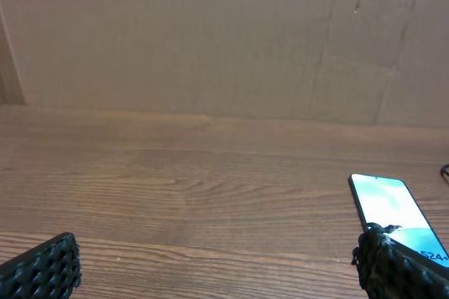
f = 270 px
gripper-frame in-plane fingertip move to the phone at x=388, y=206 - Right: 232 millimeters, then down: 148 millimeters.
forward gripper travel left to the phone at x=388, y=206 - 216 millimeters.
